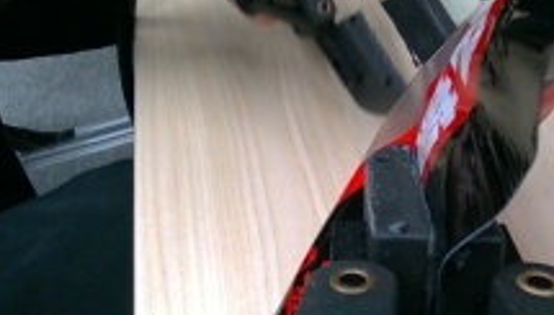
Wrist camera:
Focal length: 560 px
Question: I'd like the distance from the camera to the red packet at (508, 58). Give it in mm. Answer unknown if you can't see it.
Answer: roughly 81 mm

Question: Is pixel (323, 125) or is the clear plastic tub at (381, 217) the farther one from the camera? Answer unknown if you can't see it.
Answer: unknown

